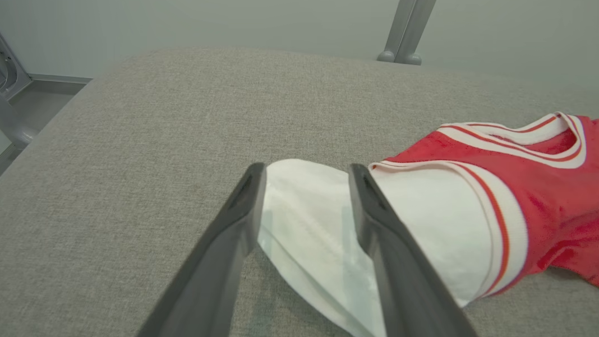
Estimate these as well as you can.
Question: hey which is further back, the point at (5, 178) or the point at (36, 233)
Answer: point at (5, 178)

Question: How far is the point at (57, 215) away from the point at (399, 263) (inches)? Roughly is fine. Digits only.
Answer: 9

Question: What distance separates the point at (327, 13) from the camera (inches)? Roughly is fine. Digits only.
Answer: 22

